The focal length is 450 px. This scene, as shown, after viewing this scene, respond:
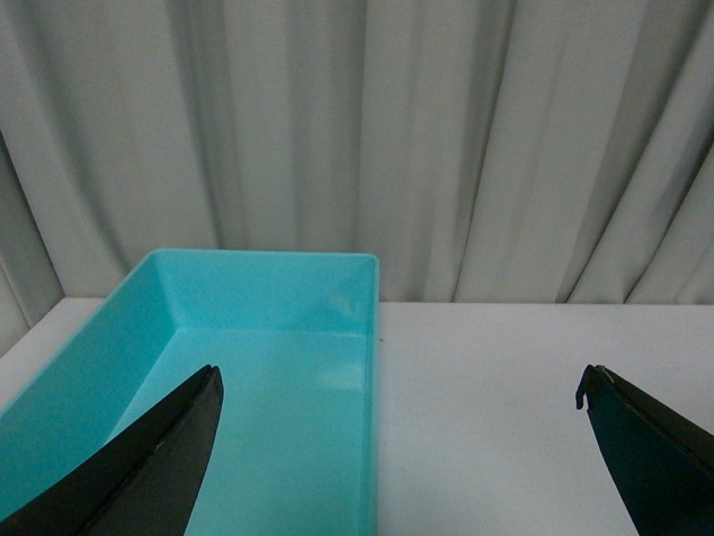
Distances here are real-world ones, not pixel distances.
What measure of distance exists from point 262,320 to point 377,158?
219 millimetres

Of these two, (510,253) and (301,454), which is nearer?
(301,454)

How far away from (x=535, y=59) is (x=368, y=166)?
0.181 meters

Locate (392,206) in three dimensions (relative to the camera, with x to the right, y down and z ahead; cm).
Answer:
(3.9, -6.8, 50.2)

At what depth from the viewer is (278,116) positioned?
1.452 ft

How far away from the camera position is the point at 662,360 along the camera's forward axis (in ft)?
1.608

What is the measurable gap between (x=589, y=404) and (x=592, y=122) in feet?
1.360

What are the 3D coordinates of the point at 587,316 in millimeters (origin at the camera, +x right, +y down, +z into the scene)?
(287, 61, 558)

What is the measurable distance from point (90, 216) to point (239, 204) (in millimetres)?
170

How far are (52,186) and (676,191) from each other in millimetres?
682

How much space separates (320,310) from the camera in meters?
0.497

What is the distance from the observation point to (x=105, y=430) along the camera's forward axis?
38.1 cm

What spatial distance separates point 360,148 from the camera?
45.9cm

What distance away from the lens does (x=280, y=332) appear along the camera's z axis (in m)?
0.514

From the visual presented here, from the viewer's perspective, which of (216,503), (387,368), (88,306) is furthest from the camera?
(88,306)

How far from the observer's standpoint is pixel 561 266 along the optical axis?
54.1 centimetres

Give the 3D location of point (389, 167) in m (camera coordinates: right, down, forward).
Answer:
(0.034, -0.105, 0.473)

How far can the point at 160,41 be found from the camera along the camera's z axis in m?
0.397

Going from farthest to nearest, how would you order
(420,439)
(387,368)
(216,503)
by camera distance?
(387,368)
(420,439)
(216,503)

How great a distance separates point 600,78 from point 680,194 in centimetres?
18.5

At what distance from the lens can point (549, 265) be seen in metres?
0.540

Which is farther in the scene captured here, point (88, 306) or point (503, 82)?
point (88, 306)

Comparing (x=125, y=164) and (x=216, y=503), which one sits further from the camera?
(x=125, y=164)
